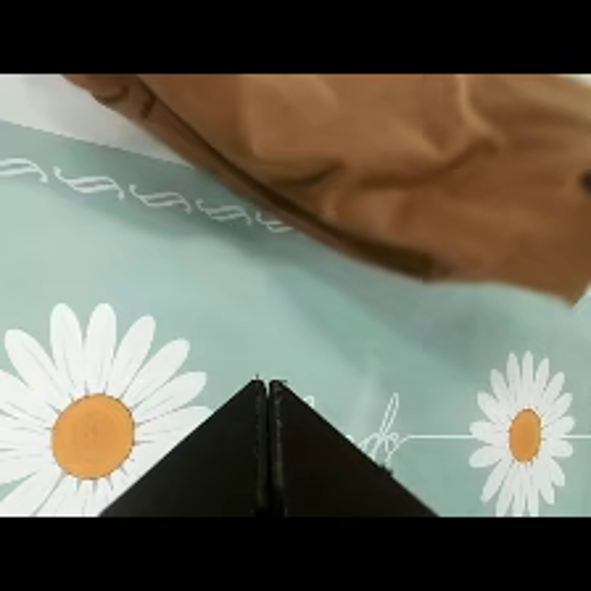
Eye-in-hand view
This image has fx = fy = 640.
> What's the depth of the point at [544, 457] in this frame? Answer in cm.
Roughly 46.8 cm.
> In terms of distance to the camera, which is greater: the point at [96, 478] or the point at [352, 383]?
Looks like the point at [352, 383].
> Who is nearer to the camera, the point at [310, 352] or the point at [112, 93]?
The point at [112, 93], I think.
